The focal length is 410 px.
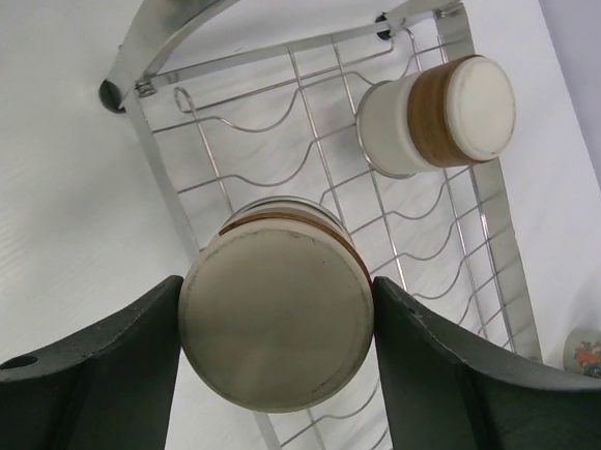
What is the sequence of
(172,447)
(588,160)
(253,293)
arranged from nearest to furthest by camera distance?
1. (253,293)
2. (172,447)
3. (588,160)

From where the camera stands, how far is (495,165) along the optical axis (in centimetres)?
36.9

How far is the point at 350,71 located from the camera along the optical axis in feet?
1.205

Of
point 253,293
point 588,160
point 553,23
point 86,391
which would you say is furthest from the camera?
point 588,160

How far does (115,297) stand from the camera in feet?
0.873

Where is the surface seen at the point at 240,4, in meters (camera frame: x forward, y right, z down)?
(0.312, -0.046, -0.171)

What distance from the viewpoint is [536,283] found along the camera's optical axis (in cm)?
54.2

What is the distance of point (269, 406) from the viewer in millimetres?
128

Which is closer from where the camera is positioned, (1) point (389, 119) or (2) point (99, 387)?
(2) point (99, 387)

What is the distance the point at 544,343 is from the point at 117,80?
23.58 inches

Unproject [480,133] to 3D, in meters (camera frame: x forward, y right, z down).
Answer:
(0.254, 0.112, -0.057)

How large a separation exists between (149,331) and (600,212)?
29.00 inches

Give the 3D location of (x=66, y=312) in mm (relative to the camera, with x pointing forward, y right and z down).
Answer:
(251, -148, 56)

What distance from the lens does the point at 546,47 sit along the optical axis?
1.787 ft

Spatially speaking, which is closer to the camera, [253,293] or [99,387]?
[99,387]

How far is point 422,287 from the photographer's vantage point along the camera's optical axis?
0.421m

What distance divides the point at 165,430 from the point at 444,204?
38.5 cm

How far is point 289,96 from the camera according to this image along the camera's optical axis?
0.336 m

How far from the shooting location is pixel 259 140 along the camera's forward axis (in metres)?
0.321

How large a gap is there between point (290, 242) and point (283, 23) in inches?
10.66

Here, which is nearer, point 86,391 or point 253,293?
point 86,391

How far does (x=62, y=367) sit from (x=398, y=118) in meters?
0.254

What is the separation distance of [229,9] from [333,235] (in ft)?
0.825
